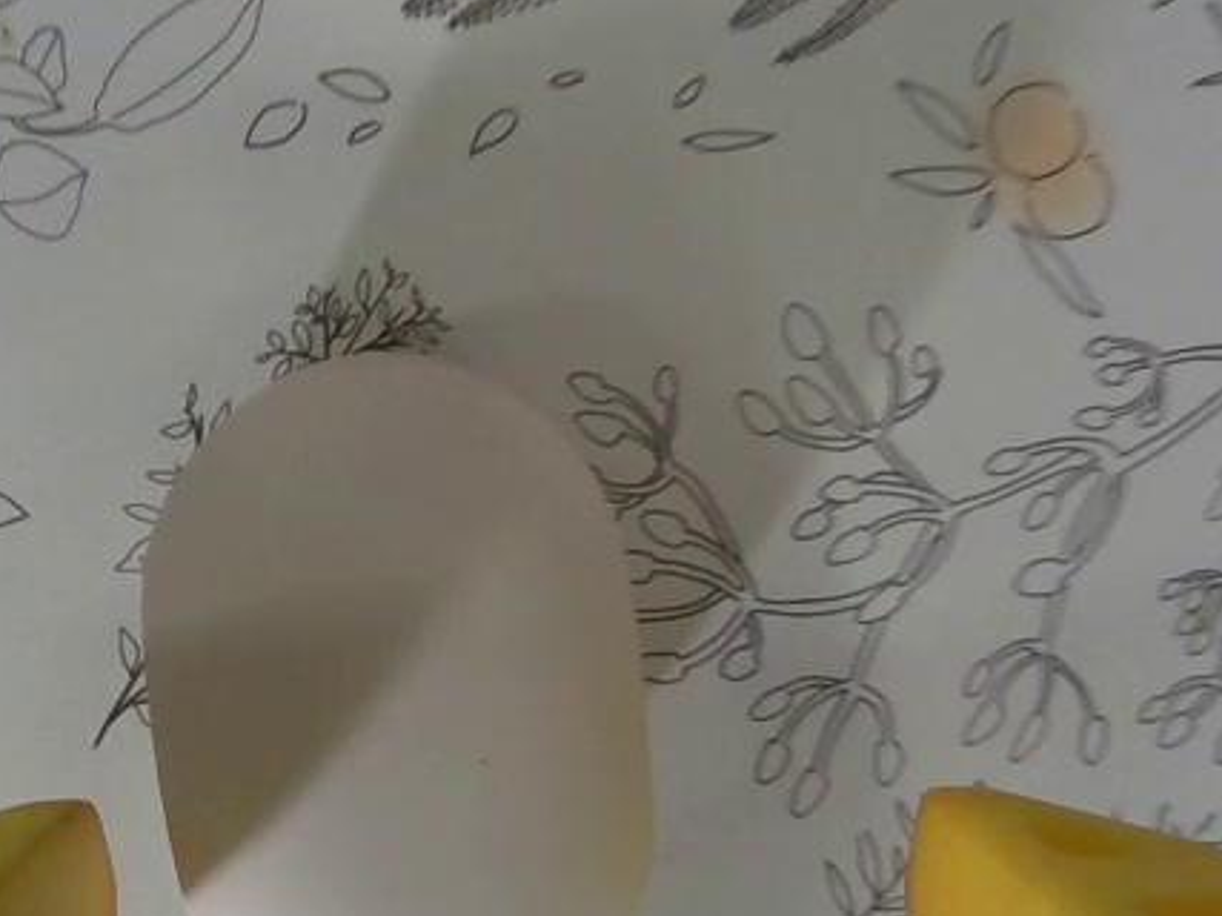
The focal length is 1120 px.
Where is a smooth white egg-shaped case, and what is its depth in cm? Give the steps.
Location: (399, 702)
Edge pixels: (153, 741), (641, 676)
Size in pixels = √((641 - 153)² + (741 - 676)²) = 492 px
Real size ≈ 4.0 cm
Depth = focal length × real size / size in pixels = 1120 × 4.0 / 492 = 9.1 cm
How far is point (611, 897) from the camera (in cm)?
9.3
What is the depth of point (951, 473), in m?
0.12
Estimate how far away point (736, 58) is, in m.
0.11
